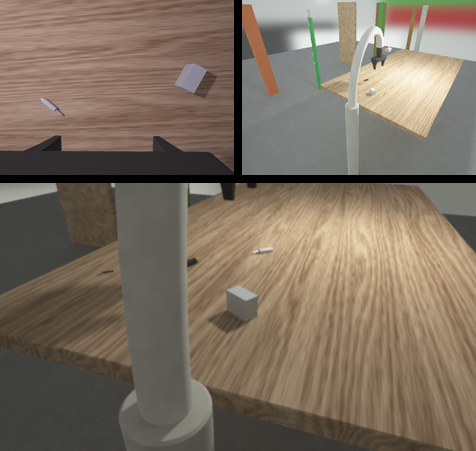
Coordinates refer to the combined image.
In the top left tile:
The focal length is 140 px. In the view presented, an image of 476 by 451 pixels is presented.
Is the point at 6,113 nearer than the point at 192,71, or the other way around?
the point at 192,71

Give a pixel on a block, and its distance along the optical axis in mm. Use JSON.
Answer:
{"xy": [190, 77], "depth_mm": 252}

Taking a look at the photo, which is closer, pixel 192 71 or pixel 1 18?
pixel 192 71

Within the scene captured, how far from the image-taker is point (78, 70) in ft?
0.97

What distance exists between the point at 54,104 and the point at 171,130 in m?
0.25

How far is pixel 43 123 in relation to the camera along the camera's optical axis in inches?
12.23

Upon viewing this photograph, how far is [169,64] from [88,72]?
0.16m

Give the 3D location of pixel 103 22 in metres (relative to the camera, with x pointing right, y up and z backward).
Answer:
(-0.026, 0.127, -0.283)

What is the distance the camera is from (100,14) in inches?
11.10

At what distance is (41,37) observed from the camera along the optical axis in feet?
0.96

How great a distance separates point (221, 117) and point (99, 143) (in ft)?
0.84

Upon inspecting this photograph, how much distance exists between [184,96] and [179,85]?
0.129 feet

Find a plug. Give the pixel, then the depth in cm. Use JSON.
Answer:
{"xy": [50, 105], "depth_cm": 29.6}

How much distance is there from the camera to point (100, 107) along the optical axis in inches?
11.87

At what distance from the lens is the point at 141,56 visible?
0.29 metres

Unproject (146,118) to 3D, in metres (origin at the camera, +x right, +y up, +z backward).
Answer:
(0.061, -0.065, -0.300)

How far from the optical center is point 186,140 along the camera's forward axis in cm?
30.1

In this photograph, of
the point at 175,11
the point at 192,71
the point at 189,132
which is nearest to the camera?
the point at 192,71

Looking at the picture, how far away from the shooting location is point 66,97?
30.2 cm
